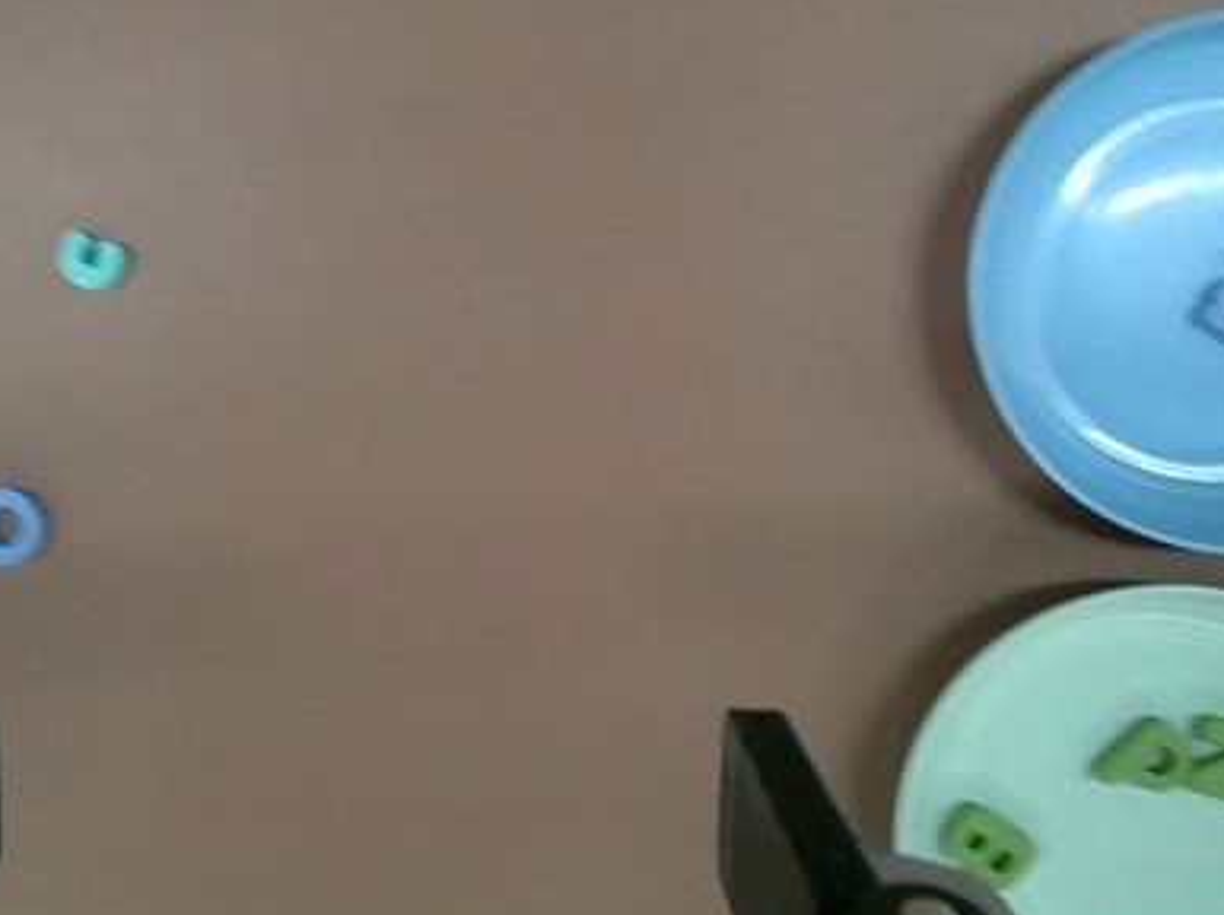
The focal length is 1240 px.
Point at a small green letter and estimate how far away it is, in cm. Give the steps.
Pixel: (977, 843)
Endpoints: (949, 823), (1028, 870)
Span in the image = sqrt((1028 - 949)^2 + (870 - 823)^2) = 92 px
True span: about 3.6 cm
Depth = focal length * true span / span in the image = 1240 * 3.6 / 92 = 48.5 cm
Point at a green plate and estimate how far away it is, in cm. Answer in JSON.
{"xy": [1082, 767], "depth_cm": 47.5}
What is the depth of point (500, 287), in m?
0.495
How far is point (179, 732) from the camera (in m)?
0.519
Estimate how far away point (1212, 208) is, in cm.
45.9
